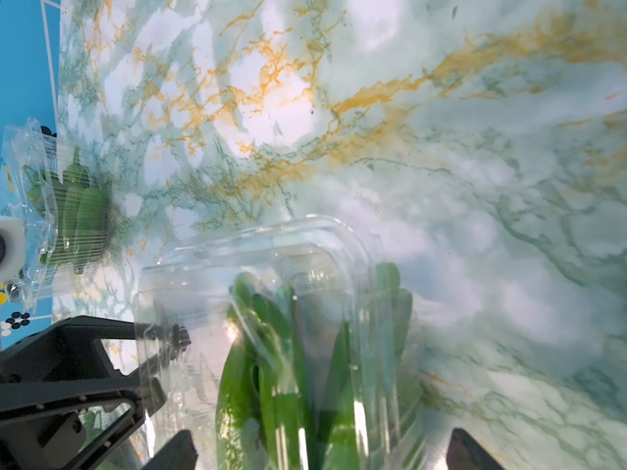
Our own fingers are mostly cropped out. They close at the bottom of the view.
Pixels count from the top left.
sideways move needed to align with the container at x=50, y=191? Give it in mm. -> 269 mm to the left
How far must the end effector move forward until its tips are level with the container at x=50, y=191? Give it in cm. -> approx. 25.2 cm
